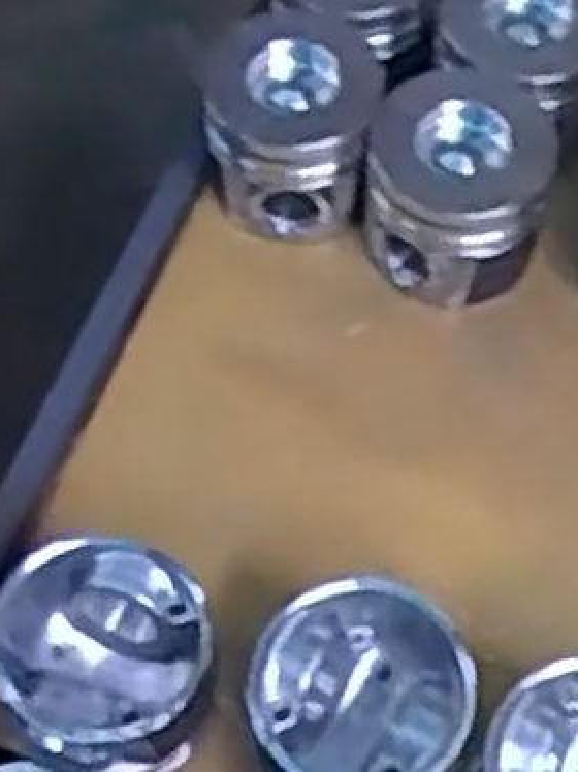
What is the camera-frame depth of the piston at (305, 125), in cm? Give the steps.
Edge pixels: (297, 10), (297, 240)
Physical span parallel to the image plane ≈ 12.9 cm
Span in pixels = 240 − 10 = 230 px
Focal length ≈ 1470 px
Distance = focal length × physical span ÷ span in pixels = 1470 × 12.9 ÷ 230 = 82.4 cm
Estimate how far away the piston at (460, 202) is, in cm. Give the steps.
Edge pixels: (460, 70), (460, 307)
Physical span parallel to the image plane ≈ 12.9 cm
Span in pixels = 307 − 70 = 237 px
Distance = focal length × physical span ÷ span in pixels = 1470 × 12.9 ÷ 237 = 80.0 cm
